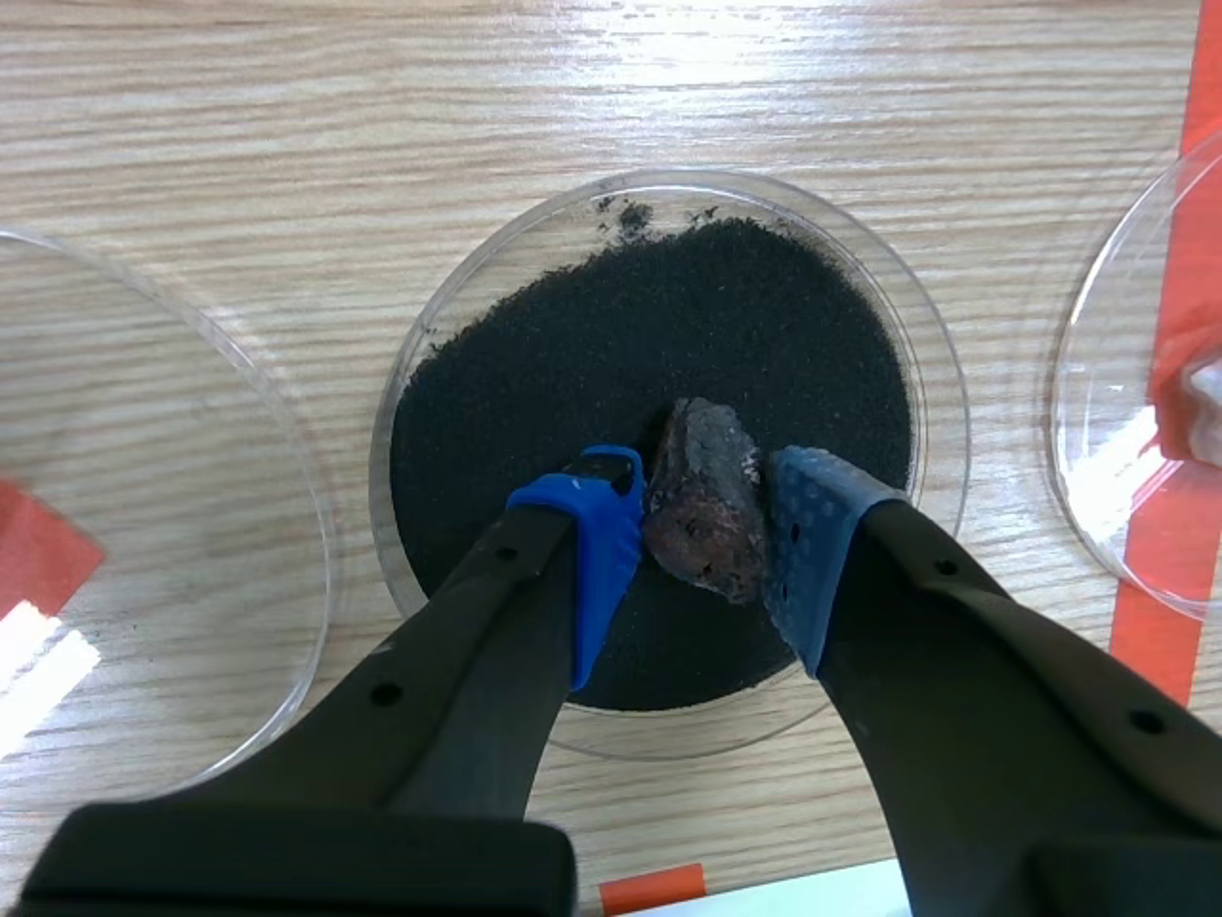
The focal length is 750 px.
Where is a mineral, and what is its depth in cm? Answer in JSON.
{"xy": [709, 514], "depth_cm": 13.9}
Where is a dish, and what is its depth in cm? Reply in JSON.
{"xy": [401, 384], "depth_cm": 11.6}
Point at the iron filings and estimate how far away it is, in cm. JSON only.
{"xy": [573, 365], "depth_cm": 11.9}
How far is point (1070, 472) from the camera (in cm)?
14.0
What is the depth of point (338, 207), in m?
0.109
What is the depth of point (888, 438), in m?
0.132
